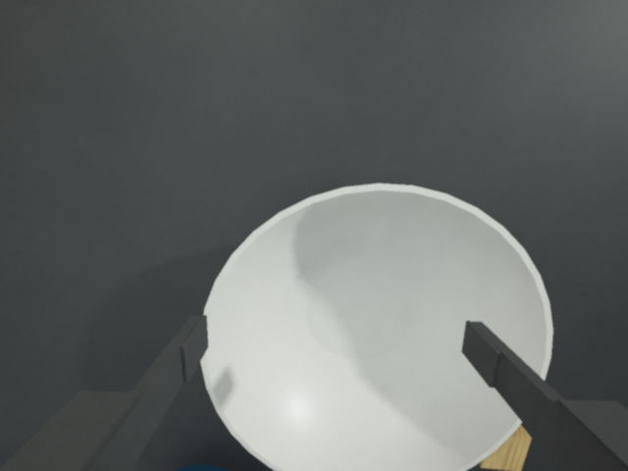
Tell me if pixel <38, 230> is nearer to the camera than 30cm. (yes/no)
yes

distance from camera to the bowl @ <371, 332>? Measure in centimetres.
21.8

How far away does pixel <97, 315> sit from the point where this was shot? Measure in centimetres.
22.1

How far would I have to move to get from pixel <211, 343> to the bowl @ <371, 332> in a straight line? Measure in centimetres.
10.8

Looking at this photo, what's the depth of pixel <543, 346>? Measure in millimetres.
161

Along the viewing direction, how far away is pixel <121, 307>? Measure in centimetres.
22.0

